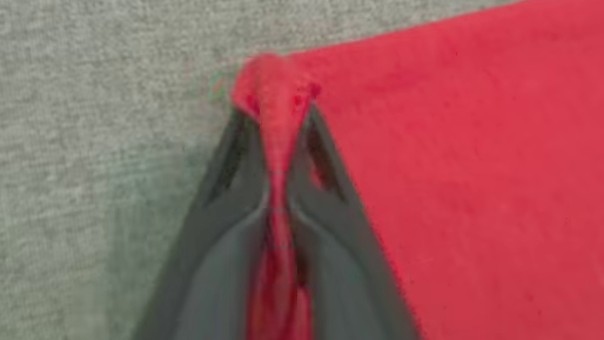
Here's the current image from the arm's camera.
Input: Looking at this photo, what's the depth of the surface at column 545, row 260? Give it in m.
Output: 0.113 metres, roughly.
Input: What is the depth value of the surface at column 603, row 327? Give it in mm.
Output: 114 millimetres, roughly.
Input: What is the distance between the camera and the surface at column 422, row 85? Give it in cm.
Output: Depth: 10.9 centimetres.
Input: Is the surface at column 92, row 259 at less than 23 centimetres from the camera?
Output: yes
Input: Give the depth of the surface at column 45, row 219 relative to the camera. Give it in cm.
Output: Looks like 9.1 centimetres.
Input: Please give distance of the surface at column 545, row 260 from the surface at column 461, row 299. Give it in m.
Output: I get 0.018 metres.
